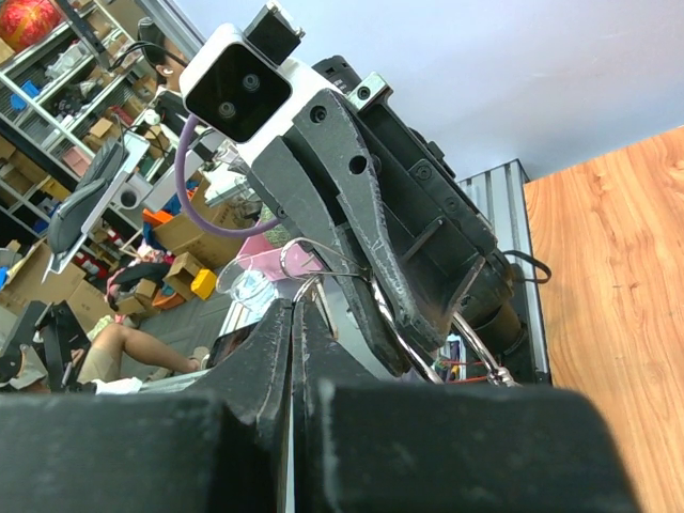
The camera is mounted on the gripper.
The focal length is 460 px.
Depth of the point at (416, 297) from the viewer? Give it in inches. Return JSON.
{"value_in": 5.7}

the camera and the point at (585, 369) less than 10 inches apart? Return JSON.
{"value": false}

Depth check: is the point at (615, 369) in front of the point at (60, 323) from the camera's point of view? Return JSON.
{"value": true}

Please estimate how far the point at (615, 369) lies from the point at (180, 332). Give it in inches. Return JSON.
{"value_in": 106.3}

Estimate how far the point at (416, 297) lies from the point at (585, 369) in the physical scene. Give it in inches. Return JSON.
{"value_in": 15.4}

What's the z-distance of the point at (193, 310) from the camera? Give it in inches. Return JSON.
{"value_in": 113.7}

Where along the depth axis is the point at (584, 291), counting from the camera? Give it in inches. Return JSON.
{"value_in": 20.4}

